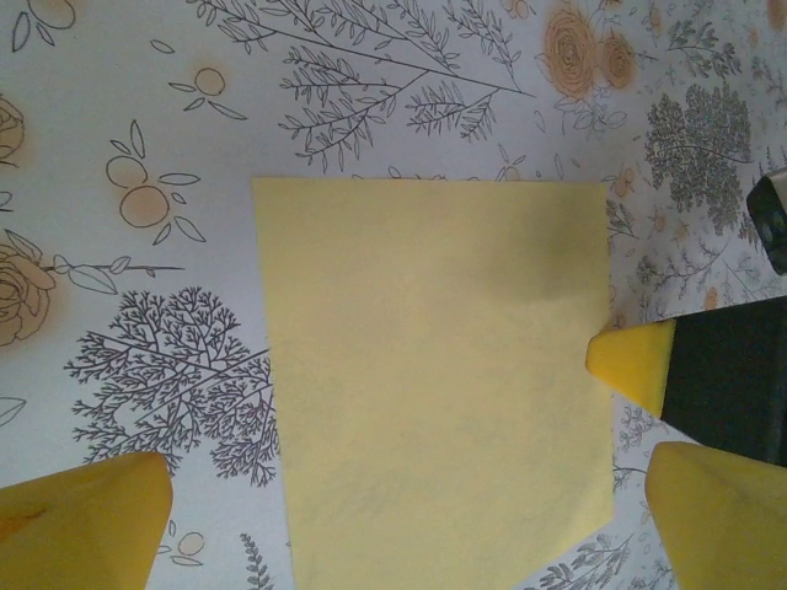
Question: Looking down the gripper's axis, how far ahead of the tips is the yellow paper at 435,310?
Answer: 10.5 cm

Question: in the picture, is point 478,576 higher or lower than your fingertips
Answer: lower

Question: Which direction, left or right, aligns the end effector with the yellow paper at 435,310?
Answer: right

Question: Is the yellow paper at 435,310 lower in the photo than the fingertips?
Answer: no

